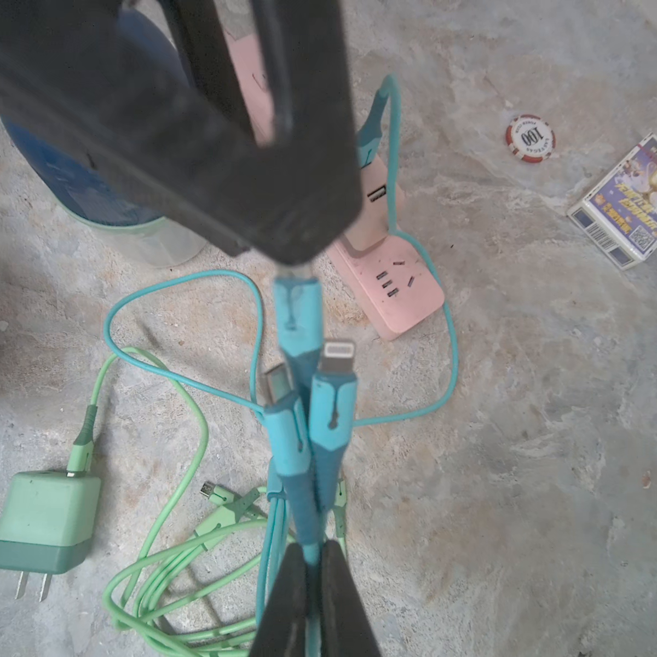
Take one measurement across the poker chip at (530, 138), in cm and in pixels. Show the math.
Actual size ≈ 4.0 cm
Opposite edges: (512, 120), (548, 156)
Size in pixels = √((548 - 512)² + (156 - 120)²) = 51 px
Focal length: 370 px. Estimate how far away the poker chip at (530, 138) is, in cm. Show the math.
Depth = focal length × actual size / size in pixels = 370 × 4.0 / 51 = 29.0 cm
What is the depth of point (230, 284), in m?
0.262
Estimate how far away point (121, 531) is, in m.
0.226
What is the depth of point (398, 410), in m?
0.253
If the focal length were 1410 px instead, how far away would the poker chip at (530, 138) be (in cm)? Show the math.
Depth = focal length × actual size / size in pixels = 1410 × 4.0 / 51 = 110.6 cm
